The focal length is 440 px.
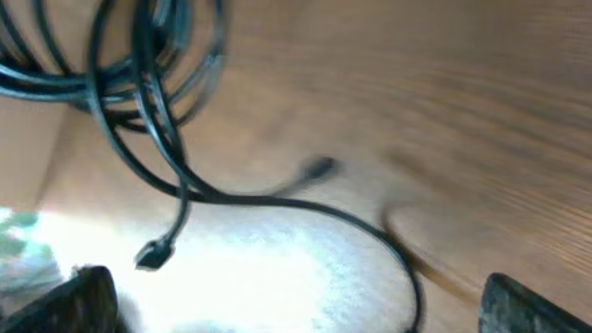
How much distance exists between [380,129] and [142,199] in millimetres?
340

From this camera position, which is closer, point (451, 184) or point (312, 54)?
point (451, 184)

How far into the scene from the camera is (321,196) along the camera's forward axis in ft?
1.015

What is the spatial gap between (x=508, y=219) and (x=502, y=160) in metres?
0.030

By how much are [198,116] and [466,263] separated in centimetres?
31.8

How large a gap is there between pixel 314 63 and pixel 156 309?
29.6 centimetres

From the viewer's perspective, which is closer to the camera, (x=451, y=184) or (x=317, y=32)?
(x=451, y=184)

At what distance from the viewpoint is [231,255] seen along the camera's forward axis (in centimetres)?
37.4

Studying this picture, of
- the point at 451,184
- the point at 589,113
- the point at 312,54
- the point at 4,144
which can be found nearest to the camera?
the point at 589,113

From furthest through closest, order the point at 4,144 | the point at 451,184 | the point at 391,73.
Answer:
the point at 4,144 > the point at 391,73 > the point at 451,184

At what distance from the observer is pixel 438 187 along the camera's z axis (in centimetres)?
24.5

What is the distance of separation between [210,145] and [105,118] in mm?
238

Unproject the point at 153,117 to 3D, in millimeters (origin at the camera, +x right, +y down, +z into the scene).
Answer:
(-60, -21, 184)

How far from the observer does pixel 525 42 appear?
222 mm

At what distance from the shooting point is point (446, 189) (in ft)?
0.790

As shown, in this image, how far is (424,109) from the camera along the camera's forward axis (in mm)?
260

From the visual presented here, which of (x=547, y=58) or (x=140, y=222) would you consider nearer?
(x=547, y=58)

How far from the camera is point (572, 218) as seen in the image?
7.64 inches

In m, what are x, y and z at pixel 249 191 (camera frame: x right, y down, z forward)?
(-0.040, 0.021, 0.372)

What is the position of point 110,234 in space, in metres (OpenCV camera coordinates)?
(-0.239, 0.087, 0.570)

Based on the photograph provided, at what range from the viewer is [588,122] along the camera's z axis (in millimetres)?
195

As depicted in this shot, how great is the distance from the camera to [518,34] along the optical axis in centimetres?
22.5

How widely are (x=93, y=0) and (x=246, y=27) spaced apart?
0.535 metres
